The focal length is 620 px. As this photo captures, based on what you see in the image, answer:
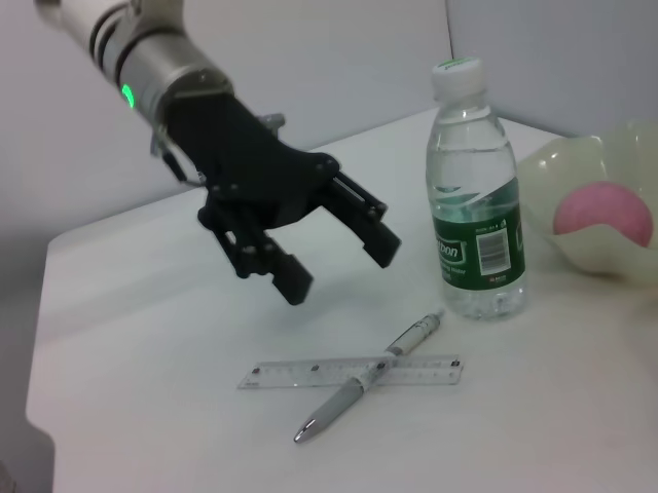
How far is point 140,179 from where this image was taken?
83.8cm

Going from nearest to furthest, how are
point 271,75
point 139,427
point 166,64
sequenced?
point 166,64 < point 139,427 < point 271,75

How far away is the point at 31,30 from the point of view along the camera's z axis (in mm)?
724

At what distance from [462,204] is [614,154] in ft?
0.744

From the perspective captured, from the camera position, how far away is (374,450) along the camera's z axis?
14.37 inches

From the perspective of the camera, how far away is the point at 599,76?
2.097 ft

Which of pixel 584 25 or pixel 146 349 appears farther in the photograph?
pixel 584 25

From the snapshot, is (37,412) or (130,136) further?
(130,136)

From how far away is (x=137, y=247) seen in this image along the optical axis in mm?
721

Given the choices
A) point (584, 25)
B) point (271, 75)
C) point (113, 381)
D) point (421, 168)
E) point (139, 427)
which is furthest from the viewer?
point (271, 75)

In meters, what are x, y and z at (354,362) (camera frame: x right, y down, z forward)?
(0.013, 0.081, 0.441)

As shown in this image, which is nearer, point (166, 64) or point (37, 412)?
point (166, 64)

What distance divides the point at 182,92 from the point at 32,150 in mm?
486

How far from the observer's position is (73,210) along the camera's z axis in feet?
2.688

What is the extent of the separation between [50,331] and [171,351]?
0.154 m

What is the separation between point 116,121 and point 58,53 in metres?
0.101

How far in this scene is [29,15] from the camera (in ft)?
2.355

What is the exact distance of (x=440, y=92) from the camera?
0.390 meters

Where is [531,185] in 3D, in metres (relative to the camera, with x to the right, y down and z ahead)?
(0.168, -0.054, 0.540)

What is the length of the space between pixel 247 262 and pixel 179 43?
5.79 inches

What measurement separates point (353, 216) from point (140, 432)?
8.12 inches

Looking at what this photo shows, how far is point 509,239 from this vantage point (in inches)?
16.50

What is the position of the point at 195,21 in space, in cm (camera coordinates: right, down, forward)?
(-17.5, -28.4, 78.4)
